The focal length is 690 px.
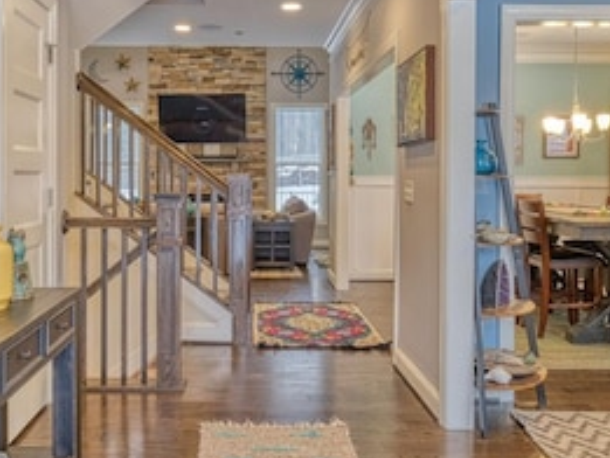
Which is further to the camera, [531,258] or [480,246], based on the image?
[531,258]

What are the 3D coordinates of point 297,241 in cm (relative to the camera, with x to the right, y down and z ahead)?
(-11, 13, 809)

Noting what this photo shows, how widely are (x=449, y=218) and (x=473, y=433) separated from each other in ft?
3.23

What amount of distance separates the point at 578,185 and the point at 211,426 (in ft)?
21.5

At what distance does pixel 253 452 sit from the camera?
9.74 feet

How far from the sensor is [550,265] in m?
5.31

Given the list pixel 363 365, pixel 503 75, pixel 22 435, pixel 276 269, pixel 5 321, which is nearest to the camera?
pixel 5 321

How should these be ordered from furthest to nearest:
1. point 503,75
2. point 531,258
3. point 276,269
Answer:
point 276,269 > point 531,258 > point 503,75

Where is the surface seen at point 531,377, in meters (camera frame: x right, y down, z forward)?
(1.06, 0.70, 3.43)

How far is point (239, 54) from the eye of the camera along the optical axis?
356 inches

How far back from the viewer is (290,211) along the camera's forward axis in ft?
27.2

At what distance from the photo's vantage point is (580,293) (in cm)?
604

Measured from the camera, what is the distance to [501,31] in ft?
12.1

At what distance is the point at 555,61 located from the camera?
27.2ft

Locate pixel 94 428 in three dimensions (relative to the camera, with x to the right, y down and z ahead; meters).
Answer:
(-0.98, 0.92, 3.19)

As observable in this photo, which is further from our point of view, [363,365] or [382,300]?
[382,300]

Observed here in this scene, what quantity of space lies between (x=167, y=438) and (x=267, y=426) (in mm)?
470

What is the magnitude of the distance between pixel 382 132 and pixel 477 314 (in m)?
5.47

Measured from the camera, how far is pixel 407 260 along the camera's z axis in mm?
4176

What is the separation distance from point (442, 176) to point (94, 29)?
2386 millimetres

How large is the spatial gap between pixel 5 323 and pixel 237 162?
7.28m

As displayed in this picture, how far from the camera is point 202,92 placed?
9050mm
